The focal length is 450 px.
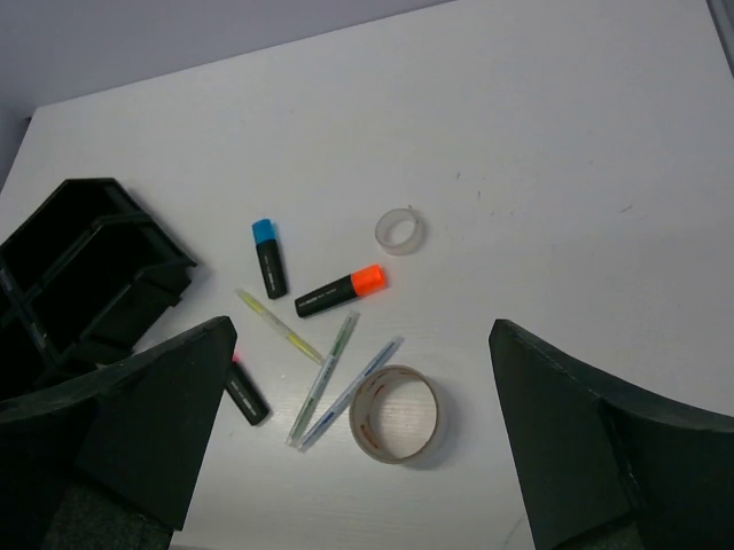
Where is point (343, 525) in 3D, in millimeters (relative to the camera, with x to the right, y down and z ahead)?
(-31, 237, 417)

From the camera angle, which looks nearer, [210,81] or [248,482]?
[248,482]

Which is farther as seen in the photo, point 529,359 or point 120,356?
point 120,356

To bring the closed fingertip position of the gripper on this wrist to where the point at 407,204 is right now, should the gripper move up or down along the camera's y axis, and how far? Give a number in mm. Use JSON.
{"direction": "up", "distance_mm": 97}

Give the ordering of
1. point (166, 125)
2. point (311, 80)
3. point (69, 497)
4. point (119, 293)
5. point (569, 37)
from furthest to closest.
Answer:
point (166, 125), point (311, 80), point (569, 37), point (119, 293), point (69, 497)

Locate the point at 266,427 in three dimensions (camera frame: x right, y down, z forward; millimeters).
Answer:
(-117, 166, 475)

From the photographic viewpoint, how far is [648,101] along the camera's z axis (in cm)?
48.2

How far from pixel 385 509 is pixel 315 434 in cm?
9.8

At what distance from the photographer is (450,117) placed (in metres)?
0.55

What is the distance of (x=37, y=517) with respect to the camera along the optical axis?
0.223 ft

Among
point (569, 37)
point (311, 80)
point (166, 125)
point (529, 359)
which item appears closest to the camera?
point (529, 359)

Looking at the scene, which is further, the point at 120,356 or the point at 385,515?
the point at 120,356

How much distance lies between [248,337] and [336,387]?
0.13 metres

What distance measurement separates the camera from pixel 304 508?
1.420 feet

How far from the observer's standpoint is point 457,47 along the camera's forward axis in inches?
23.32

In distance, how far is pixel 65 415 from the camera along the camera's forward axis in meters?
0.07

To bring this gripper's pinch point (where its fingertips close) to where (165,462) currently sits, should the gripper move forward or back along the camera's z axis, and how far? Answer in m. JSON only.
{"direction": "back", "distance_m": 0.044}

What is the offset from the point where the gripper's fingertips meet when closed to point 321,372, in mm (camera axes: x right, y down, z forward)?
(-52, 87, 322)

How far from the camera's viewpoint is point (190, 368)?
11.8 centimetres

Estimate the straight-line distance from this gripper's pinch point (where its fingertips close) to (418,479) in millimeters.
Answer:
317

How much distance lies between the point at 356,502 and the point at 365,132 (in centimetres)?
43.1

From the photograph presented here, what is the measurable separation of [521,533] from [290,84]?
628mm

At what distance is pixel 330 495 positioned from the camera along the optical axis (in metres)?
0.43

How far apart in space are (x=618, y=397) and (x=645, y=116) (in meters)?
0.50

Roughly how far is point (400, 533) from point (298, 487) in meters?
0.11

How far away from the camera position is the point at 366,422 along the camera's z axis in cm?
43.5

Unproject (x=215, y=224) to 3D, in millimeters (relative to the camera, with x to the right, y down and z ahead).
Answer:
(-219, -64, 606)
